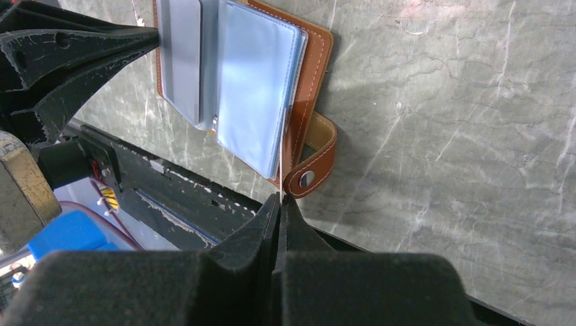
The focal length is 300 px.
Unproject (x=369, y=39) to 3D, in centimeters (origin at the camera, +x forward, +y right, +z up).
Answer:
(13.1, 3.4, 5.5)

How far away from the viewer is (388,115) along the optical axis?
13.8 centimetres

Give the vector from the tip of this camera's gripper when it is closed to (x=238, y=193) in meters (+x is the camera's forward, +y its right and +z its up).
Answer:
(0.100, -0.040, -0.008)

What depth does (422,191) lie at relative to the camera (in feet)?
0.466

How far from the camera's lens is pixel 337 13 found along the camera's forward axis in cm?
13.6

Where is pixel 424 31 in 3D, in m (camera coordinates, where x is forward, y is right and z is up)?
(0.116, 0.052, 0.052)

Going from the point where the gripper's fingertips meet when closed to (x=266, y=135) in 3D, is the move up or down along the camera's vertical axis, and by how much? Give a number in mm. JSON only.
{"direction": "up", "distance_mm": 35}

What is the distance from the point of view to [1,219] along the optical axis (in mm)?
99

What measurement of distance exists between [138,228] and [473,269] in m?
0.461

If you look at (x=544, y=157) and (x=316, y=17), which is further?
(x=316, y=17)

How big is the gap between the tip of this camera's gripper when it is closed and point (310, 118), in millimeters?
46

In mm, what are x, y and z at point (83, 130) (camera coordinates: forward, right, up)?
(454, -326, 48)

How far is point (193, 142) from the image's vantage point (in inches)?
10.32

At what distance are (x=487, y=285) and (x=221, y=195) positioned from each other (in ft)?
0.664

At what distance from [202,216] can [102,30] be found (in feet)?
0.599

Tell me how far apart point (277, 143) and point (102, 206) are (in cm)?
49.9

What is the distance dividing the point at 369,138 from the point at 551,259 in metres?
0.089

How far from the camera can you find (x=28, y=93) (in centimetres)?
14.0

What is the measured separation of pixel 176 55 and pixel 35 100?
0.295ft

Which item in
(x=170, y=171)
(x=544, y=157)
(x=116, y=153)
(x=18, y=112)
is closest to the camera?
(x=544, y=157)

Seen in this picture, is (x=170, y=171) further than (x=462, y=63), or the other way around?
(x=170, y=171)

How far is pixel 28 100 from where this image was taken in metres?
0.139

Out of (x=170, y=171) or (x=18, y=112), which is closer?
(x=18, y=112)

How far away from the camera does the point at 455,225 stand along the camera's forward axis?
13.8 centimetres

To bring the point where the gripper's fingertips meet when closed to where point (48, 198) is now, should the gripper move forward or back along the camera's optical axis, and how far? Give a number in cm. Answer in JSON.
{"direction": "back", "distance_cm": 3.6}

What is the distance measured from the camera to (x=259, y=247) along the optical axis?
7.9cm

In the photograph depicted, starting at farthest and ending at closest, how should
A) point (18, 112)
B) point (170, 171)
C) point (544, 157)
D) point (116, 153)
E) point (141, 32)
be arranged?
point (116, 153)
point (170, 171)
point (141, 32)
point (18, 112)
point (544, 157)
